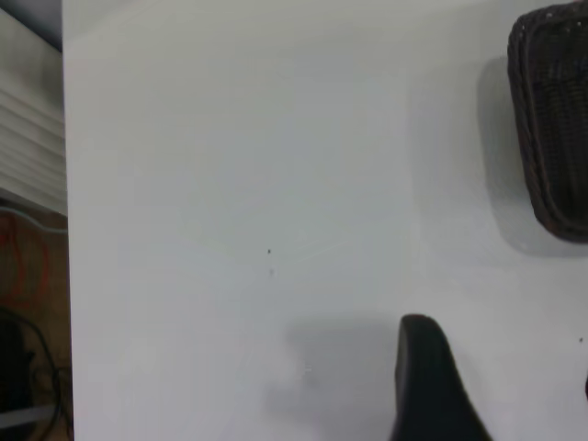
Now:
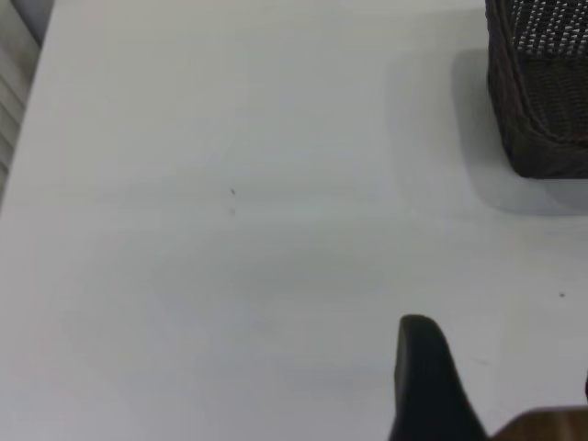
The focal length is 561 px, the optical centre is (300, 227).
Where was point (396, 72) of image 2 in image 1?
[417, 95]
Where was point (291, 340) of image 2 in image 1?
[332, 396]
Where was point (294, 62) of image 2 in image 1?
[311, 92]
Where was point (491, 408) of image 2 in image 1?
out of view
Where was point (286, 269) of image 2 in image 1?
[322, 328]
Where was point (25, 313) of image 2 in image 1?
[106, 381]
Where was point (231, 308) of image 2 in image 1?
[277, 368]
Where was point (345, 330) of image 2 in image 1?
[379, 385]
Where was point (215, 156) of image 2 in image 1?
[245, 212]
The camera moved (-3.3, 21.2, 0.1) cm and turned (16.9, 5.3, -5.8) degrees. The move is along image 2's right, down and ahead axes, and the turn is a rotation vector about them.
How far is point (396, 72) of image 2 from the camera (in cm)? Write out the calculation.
Same point in image 1: (417, 95)
Lens distortion: small
With the camera's turn undone = (417, 95) rotated by (-16.9, -5.3, 5.8) degrees = (365, 273)
Parallax in y = 273 - 72 = 201 px
Pixels from centre = 273 - 227 = 46 px
Depth = (focal length · move down - pixels from centre · move ahead) / parallax = (561 · 21.2 - 46 · 0.1) / 201 = (11893.2 - 4.6) / 201 = 11888.6 / 201 = 59.1 cm
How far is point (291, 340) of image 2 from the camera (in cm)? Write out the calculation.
Same point in image 1: (332, 396)
Lens distortion: small
With the camera's turn undone = (332, 396) rotated by (-16.9, -5.3, 5.8) degrees = (252, 601)
Parallax in y = 601 - 340 = 261 px
Pixels from centre = 601 - 227 = 374 px
Depth = (focal length · move down - pixels from centre · move ahead) / parallax = (561 · 21.2 - 374 · 0.1) / 261 = (11893.2 - 37.4) / 261 = 11855.8 / 261 = 45.4 cm
